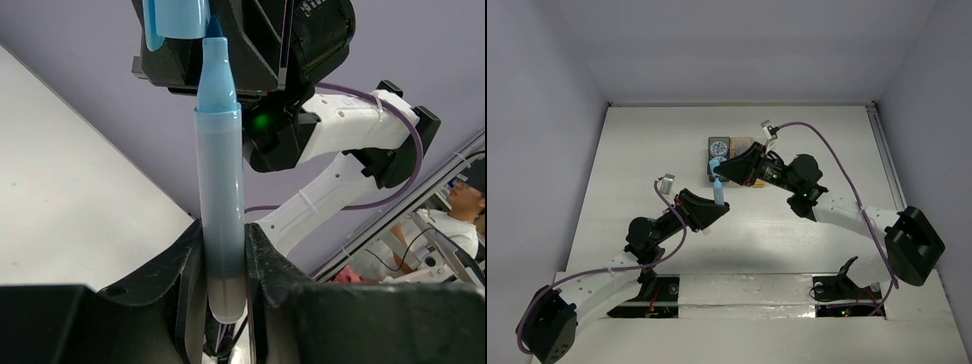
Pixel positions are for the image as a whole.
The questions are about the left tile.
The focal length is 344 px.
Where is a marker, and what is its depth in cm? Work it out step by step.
Pixel: (218, 194)
Edges: (198, 170), (242, 169)
Span in pixels = sqrt((242 - 198)^2 + (170 - 169)^2) = 44 px
True span: about 1.3 cm
Distance = focal length * true span / span in pixels = 344 * 1.3 / 44 = 10.2 cm
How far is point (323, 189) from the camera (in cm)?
49.0
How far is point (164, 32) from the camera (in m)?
0.100
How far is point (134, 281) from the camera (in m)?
0.081
